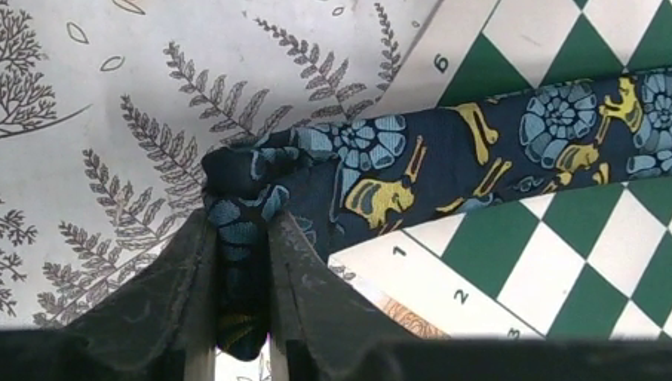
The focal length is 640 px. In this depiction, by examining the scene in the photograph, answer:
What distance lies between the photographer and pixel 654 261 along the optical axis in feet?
1.039

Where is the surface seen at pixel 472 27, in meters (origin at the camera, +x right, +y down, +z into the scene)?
(0.047, -0.058, 0.228)

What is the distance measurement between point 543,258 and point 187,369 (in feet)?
0.738

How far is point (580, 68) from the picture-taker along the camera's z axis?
0.263m

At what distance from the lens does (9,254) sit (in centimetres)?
16.1

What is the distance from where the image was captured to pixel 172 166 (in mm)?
180

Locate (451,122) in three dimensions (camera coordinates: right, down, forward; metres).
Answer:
(0.036, -0.022, 0.210)

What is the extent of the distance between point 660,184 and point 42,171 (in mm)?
265

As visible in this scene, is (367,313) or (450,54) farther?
(450,54)

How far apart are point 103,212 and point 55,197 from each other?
14 millimetres

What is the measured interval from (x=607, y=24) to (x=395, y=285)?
13.6 centimetres

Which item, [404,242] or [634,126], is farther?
[634,126]

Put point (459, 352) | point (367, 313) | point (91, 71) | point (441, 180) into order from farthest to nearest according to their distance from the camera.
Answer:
1. point (441, 180)
2. point (91, 71)
3. point (367, 313)
4. point (459, 352)

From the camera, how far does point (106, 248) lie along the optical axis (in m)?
0.175

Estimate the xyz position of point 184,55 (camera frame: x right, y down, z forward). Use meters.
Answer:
(-0.043, -0.038, 0.175)

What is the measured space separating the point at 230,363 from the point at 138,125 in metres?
0.083

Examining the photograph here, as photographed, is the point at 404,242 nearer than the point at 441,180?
No

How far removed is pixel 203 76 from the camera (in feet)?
0.589

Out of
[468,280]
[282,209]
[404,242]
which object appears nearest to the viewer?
[282,209]

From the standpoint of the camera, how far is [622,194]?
0.293 m

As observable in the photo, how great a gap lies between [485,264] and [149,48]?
15.5 cm

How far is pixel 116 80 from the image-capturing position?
16.6cm

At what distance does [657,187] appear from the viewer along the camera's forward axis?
306 mm
